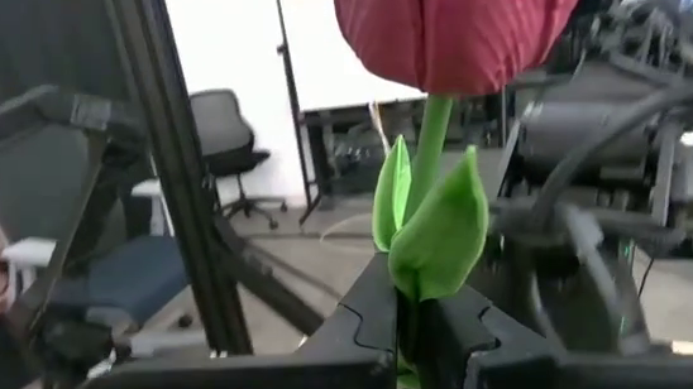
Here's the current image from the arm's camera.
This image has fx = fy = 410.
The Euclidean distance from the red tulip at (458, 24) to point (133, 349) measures 0.68 metres.
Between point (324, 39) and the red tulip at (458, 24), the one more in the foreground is the red tulip at (458, 24).
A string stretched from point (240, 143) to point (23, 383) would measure 2.03 metres.
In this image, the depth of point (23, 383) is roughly 1.81 metres.
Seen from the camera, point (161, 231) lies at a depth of 1.96 metres.
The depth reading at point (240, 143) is 3.34 metres.
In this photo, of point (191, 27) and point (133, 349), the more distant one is point (191, 27).
